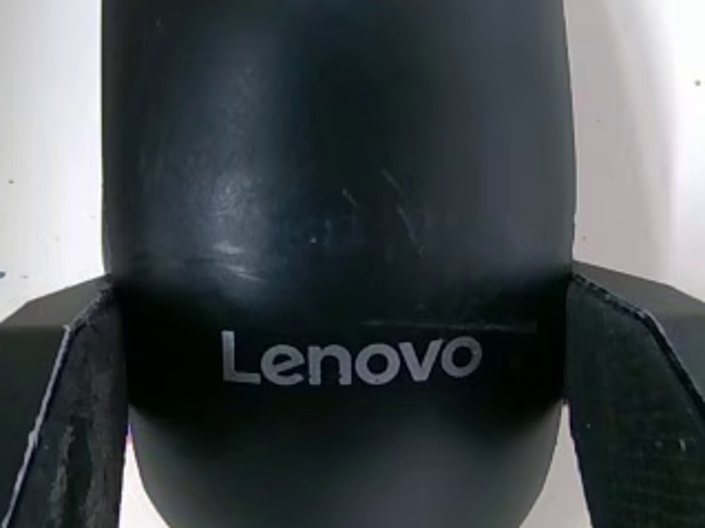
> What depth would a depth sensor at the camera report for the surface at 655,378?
7.4 centimeters
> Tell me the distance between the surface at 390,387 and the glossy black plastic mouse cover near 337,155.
2.4 centimeters
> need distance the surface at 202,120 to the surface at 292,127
1.0 centimeters
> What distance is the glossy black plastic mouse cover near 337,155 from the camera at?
8.7 centimeters
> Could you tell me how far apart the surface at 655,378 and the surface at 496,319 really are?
1.9 centimeters
